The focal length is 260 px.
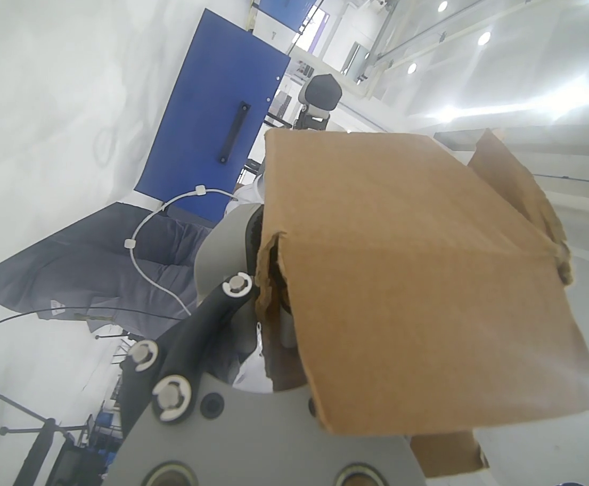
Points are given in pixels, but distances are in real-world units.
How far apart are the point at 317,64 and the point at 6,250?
24.753ft

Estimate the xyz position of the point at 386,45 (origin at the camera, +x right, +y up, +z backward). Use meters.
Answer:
(2.441, 5.152, -6.450)

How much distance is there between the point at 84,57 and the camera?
0.168m

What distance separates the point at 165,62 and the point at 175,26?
0.049 metres

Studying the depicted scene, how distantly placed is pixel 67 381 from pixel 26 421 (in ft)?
2.916

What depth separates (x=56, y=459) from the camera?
1.529m

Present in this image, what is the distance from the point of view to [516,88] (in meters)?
4.272

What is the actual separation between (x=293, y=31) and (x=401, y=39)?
9.838 feet

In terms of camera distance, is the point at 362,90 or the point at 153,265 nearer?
the point at 153,265

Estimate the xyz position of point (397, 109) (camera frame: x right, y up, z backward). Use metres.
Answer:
(2.794, 3.623, -6.937)

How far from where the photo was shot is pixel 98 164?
27.3 centimetres

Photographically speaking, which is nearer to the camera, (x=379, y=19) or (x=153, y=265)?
(x=153, y=265)

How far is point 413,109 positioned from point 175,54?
24.868ft

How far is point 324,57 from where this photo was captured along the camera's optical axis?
6280 millimetres

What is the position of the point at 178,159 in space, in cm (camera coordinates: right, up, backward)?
(-24.5, 17.8, -51.1)

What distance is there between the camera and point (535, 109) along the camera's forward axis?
162.49 inches

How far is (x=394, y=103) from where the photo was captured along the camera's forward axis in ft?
22.862

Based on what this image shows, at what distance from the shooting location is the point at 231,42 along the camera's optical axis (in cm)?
47.6

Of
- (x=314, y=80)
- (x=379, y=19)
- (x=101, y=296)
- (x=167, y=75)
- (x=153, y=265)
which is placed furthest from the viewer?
(x=379, y=19)

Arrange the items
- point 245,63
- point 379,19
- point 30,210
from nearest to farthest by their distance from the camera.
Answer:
point 30,210 < point 245,63 < point 379,19

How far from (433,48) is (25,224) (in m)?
7.525

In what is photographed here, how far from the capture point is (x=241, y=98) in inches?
20.37

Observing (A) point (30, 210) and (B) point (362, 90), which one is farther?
(B) point (362, 90)
